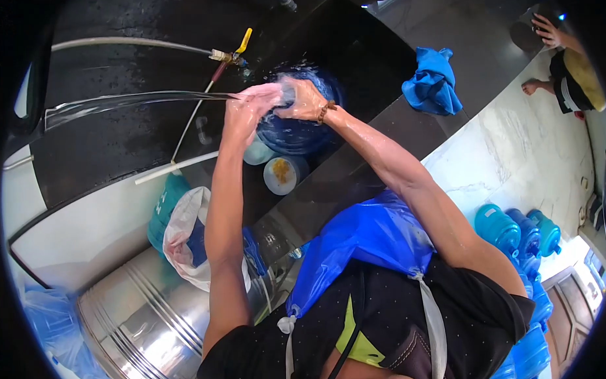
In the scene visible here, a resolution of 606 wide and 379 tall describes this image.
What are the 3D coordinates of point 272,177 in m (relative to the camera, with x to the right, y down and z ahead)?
(-0.133, -0.053, 0.862)

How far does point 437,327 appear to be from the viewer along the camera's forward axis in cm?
11.6

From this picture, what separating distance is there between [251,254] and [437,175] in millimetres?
1234

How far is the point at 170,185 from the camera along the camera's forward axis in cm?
74.9

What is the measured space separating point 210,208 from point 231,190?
55mm

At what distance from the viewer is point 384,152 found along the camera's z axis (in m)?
0.328

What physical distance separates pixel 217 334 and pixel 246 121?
32.3cm

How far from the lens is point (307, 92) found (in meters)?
0.379

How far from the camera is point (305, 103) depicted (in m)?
0.392

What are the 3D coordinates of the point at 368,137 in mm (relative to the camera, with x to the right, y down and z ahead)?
(120, -97, 349)

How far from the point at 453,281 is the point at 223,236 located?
14.02 inches

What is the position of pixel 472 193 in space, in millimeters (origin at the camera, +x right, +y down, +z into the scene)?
(1172, 16, 1034)

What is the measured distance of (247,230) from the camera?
654 mm

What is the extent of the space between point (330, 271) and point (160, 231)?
0.859 meters

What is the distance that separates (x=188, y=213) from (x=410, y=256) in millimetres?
657

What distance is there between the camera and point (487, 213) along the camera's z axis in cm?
94.3

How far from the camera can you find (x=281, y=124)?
425 millimetres

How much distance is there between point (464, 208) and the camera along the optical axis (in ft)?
3.565
